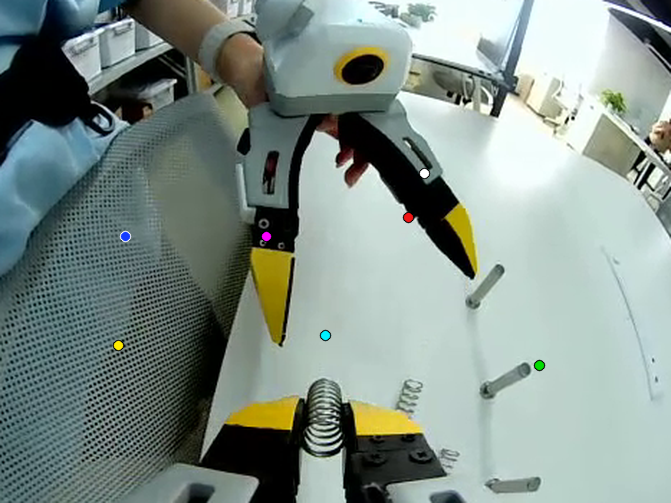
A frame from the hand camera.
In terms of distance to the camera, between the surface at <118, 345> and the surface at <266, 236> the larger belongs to the surface at <118, 345>.
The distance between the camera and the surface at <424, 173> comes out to 18.8 cm.
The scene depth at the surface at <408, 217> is 36.5 cm.
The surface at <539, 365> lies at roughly 25.2 cm from the camera.
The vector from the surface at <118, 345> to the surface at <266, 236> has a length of 15.0 cm.
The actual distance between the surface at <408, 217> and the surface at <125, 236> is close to 30.5 cm.
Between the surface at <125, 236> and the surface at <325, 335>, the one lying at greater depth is the surface at <325, 335>.
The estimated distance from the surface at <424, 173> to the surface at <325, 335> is 15.4 cm.
